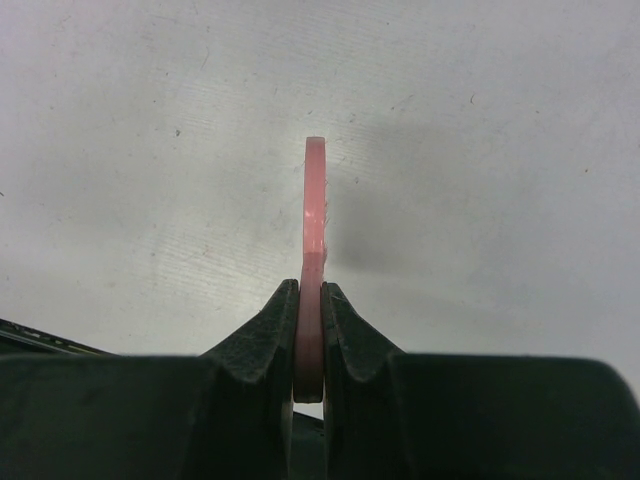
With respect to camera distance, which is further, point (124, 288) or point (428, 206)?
point (124, 288)

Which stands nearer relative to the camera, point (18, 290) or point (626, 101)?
point (626, 101)

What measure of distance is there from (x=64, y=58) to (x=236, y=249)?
0.765 feet

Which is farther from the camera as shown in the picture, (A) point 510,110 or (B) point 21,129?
(B) point 21,129

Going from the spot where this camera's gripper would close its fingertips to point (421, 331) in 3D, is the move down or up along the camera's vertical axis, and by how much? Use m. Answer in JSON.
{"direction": "down", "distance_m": 0.064}

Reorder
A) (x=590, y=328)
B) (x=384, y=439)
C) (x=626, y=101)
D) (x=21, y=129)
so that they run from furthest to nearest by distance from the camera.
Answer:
1. (x=21, y=129)
2. (x=590, y=328)
3. (x=626, y=101)
4. (x=384, y=439)

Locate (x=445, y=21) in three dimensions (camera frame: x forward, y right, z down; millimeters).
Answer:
(321, 105, -179)

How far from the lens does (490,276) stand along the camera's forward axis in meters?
0.339

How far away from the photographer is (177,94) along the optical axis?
347 millimetres

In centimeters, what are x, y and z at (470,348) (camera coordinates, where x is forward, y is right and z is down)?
(34.8, 13.5, 9.8)

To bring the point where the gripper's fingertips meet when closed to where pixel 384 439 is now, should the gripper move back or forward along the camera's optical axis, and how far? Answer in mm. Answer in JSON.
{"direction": "back", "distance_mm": 111}

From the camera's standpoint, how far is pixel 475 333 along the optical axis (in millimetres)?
346

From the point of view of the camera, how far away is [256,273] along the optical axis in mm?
358

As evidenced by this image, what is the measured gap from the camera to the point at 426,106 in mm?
330

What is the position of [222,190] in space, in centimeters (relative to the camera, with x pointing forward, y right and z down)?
(35.2, -8.5, -4.3)

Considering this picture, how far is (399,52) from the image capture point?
32.7 centimetres

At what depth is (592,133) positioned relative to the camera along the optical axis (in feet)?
1.050

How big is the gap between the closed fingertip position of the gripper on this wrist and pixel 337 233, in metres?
0.200

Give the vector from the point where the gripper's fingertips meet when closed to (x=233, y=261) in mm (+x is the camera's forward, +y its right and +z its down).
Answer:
(209, -74, 2)

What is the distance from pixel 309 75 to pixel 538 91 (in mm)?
190

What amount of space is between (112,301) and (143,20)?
25.7 centimetres

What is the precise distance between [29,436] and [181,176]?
0.347 meters

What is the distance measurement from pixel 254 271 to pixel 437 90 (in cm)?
22.2

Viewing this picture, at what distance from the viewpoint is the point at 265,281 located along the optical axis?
0.358 meters

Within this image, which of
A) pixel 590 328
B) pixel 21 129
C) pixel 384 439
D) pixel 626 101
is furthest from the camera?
pixel 21 129

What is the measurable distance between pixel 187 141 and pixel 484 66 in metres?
0.261

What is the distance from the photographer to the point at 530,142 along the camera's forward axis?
1.067 ft
